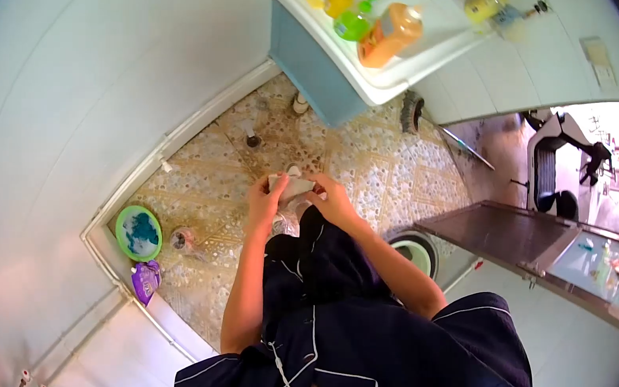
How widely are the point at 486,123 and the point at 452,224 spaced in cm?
85.6

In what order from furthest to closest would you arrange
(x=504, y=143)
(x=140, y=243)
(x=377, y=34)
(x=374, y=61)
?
(x=504, y=143) > (x=140, y=243) > (x=374, y=61) > (x=377, y=34)

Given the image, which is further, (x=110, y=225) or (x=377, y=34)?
(x=110, y=225)

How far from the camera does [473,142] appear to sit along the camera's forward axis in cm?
143.7

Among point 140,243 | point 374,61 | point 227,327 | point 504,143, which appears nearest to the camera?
point 227,327

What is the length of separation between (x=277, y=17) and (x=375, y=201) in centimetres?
114.5

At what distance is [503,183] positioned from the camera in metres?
1.527

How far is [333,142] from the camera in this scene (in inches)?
54.75

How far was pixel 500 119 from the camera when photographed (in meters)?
1.454

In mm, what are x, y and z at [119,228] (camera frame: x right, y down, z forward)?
(-1132, 195, 1109)

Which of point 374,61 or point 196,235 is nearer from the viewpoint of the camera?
point 374,61

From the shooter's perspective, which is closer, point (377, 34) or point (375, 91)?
point (377, 34)

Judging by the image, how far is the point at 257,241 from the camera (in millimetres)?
438

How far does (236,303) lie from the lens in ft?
1.280

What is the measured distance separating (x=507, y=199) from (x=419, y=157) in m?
1.006

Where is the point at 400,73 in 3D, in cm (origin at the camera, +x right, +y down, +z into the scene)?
(24.0, -31.8, 55.2)

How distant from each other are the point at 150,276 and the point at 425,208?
5.804 feet

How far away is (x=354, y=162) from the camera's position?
142.1 cm

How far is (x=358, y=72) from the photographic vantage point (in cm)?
52.8

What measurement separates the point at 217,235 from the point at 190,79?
89.5cm

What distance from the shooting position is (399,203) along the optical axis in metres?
1.459

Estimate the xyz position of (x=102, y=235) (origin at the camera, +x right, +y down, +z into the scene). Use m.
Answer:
(-1.225, 0.234, 1.027)

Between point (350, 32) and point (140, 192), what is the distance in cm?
139.0
